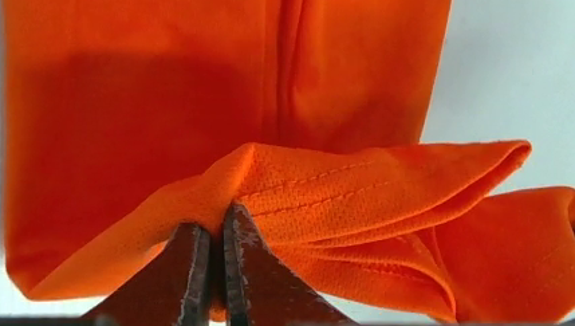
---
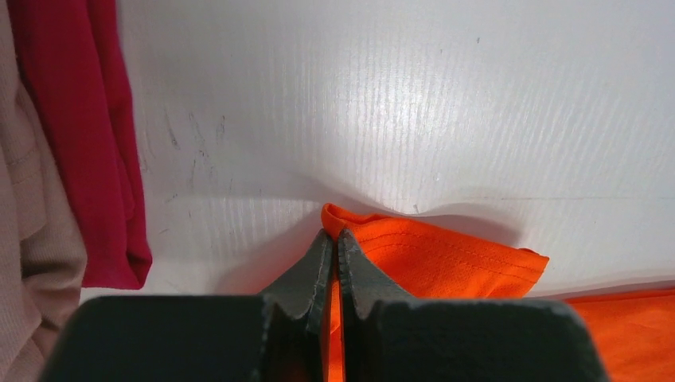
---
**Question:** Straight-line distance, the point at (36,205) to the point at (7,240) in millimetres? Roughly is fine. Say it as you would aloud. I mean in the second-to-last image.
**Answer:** eighteen millimetres

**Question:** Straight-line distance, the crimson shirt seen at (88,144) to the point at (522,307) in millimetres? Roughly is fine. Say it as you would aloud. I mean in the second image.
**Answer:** one hundred thirty-nine millimetres

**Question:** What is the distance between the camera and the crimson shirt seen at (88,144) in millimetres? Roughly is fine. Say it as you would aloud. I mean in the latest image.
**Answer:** one hundred nineteen millimetres

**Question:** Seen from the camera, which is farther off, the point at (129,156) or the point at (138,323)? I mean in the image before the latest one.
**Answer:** the point at (129,156)

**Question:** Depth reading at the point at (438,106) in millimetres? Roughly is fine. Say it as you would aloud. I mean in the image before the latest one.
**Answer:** three hundred forty-six millimetres

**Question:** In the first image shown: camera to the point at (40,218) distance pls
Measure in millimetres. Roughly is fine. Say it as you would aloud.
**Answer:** two hundred fifteen millimetres

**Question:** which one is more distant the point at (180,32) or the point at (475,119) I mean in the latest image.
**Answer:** the point at (475,119)

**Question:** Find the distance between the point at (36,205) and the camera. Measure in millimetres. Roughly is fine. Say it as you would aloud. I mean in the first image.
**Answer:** two hundred thirteen millimetres

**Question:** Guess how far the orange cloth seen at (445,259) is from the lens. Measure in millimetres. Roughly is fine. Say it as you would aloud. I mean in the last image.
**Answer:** one hundred seventy-seven millimetres

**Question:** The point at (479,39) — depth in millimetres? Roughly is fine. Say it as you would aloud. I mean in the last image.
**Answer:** one hundred thirty-nine millimetres

